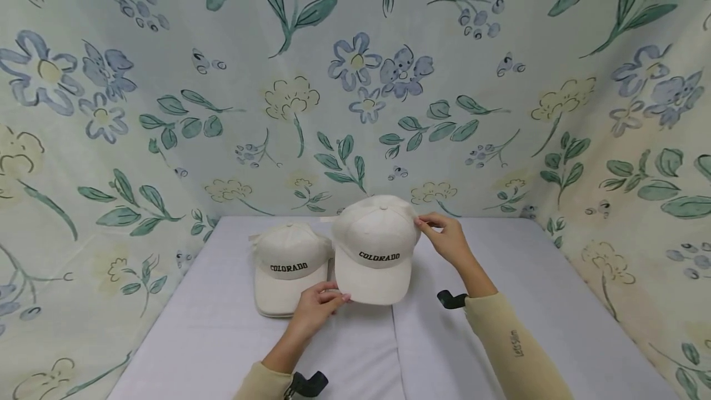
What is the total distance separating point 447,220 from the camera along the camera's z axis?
0.519 m

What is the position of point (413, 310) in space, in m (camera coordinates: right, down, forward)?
(0.143, 0.278, 0.590)

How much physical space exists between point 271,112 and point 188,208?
35.9cm

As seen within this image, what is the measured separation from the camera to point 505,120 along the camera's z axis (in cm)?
61.0

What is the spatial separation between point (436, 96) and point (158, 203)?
67.1cm

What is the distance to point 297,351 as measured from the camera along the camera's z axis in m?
0.429

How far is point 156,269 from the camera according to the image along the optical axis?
58.2 centimetres

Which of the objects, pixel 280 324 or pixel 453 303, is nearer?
pixel 453 303

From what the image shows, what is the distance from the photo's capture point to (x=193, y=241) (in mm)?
703

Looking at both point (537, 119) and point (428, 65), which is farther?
point (537, 119)

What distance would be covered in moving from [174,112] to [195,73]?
12.3 cm

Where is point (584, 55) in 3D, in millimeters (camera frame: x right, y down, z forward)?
(454, -311, 505)

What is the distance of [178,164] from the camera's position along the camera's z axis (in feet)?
2.220

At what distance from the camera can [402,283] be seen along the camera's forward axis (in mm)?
549

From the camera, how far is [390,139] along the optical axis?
0.643 m

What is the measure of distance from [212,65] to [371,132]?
1.174ft

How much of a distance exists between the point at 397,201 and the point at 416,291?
26.4 cm

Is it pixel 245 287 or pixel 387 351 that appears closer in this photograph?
pixel 387 351

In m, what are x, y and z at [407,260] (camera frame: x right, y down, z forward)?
(0.121, 0.145, 0.557)

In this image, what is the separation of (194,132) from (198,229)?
28.9cm

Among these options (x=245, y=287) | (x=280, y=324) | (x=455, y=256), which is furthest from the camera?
(x=245, y=287)

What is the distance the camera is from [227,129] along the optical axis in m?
0.609

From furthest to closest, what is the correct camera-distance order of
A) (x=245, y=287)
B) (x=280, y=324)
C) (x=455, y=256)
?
1. (x=245, y=287)
2. (x=280, y=324)
3. (x=455, y=256)
